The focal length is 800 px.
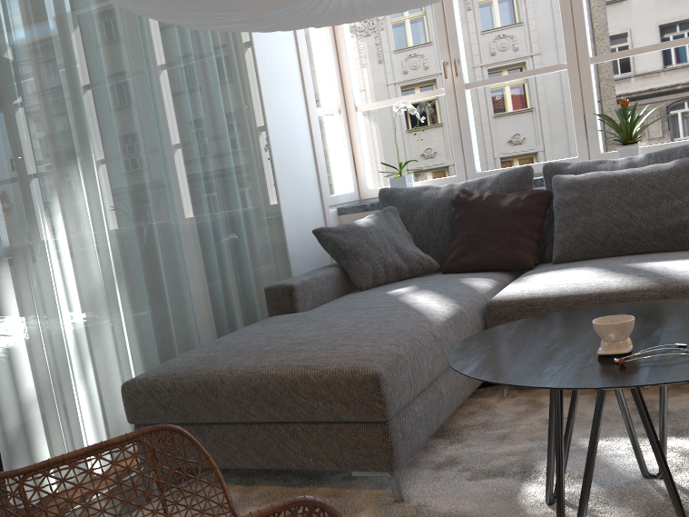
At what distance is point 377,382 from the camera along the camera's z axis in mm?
2246

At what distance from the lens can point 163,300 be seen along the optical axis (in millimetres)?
3212

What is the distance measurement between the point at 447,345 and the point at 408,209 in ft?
4.84

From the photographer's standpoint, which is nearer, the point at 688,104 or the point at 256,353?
the point at 256,353

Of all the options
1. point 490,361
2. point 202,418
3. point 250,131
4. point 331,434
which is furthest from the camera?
point 250,131

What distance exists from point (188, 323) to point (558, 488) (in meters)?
1.88

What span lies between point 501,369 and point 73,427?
1617 millimetres

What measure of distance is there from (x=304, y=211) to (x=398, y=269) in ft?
2.50

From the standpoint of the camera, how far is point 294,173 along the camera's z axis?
168 inches

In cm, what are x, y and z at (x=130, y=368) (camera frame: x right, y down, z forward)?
(-80, 41, 300)

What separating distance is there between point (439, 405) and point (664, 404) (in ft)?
2.49

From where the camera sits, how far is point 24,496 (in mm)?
1706

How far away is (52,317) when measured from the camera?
2.69 meters

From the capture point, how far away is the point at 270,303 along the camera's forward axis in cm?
348

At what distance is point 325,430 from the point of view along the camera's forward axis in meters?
2.36

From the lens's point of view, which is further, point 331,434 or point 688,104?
point 688,104

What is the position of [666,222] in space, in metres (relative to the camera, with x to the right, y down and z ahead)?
(1.35, -0.15, 3.37)

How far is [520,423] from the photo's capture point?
280cm

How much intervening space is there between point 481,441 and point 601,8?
5850 centimetres

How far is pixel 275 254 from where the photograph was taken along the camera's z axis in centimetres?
401

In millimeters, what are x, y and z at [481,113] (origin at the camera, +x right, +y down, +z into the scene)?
(10434, -11035, 61496)

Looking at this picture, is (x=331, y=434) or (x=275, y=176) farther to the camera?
(x=275, y=176)

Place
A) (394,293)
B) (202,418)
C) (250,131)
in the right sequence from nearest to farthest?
(202,418) → (394,293) → (250,131)
